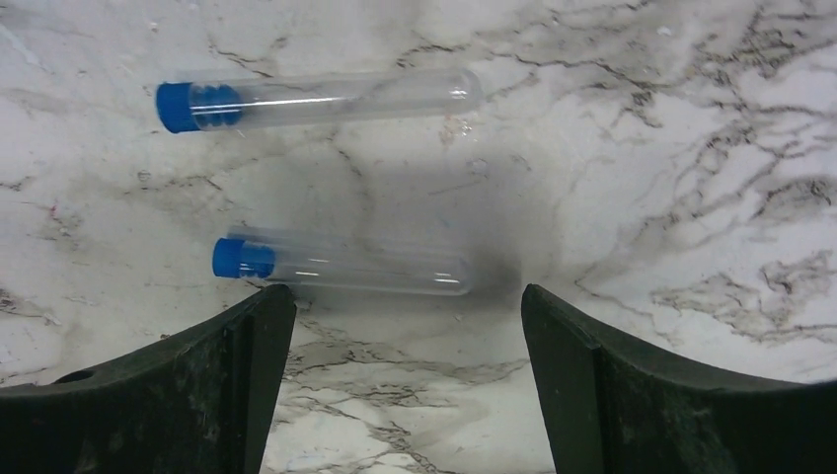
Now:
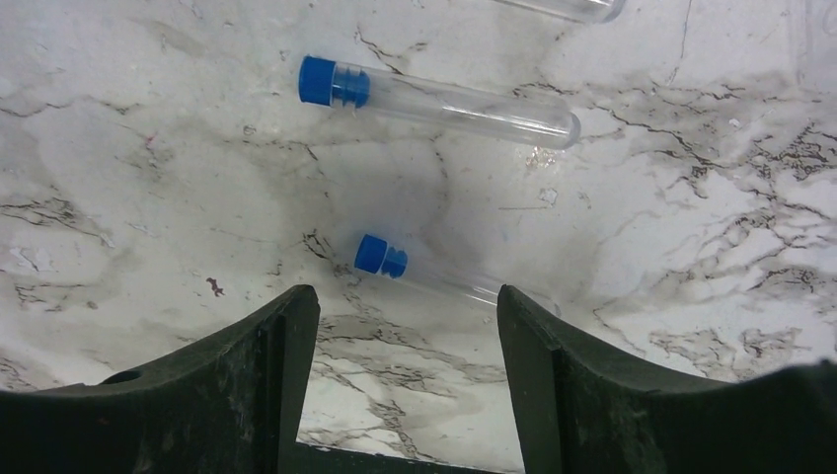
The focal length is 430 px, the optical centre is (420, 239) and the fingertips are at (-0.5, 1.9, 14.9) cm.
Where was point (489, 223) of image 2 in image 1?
[423, 212]
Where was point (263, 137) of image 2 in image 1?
[159, 180]
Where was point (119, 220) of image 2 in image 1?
[56, 296]
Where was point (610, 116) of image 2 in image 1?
[515, 61]
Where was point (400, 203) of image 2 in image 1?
[321, 214]
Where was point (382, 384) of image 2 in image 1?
[374, 407]
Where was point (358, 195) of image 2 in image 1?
[276, 215]
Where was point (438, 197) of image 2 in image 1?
[359, 198]
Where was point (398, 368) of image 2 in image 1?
[384, 387]
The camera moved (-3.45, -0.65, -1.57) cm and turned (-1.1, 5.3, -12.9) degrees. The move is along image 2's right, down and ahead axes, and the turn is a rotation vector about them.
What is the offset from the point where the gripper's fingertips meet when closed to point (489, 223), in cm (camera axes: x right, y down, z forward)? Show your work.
In image 1: (423, 212)
Lens distortion: small
Without the rotation = (423, 212) rotated by (1.1, -5.3, 12.9) degrees = (390, 201)
Disparity in x = 390 − 489 = -99 px
Pixels from centre = 390 − 420 = -30 px
Depth = (focal length × move right − pixels from centre × move ahead) / disparity = (430 × (-3.45) − (-30) × (-1.57)) / (-99) = (-1483.5 − 47.1) / (-99) = -1530.6 / (-99) = 15.5 cm
Right of the camera = (x − centre x) × depth / focal length = (489 − 420) × 15.5 / 430 = 2.5 cm
Down from the camera = (y − centre y) × depth / focal length = (223 − 239) × 15.5 / 430 = -0.6 cm
Offset = (right, down, depth) − fingertips = (2.5, -0.6, 15.5) − (-0.5, 1.9, 14.9) = (3.0, -2.5, 0.6) cm
Would closing now pinch that exact spot? no
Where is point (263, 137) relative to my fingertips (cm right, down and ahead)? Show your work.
In image 1: (159, 180)
Lens distortion: small
Without the rotation = (159, 180) rotated by (1.1, -5.3, 12.9) degrees = (123, 102)
Disparity in x = 123 − 263 = -140 px
Pixels from centre = 123 − 420 = -297 px
Depth = (focal length × move right − pixels from centre × move ahead) / disparity = (430 × (-3.45) − (-297) × (-1.57)) / (-140) = (-1483.5 − 466.29) / (-140) = -1949.79 / (-140) = 13.9 cm
Right of the camera = (x − centre x) × depth / focal length = (263 − 420) × 13.9 / 430 = -5.1 cm
Down from the camera = (y − centre y) × depth / focal length = (137 − 239) × 13.9 / 430 = -3.3 cm
Offset = (right, down, depth) − fingertips = (-5.1, -3.3, 13.9) − (-0.5, 1.9, 14.9) = (-4.6, -5.2, -1.0) cm
Would closing now pinch that exact spot? no
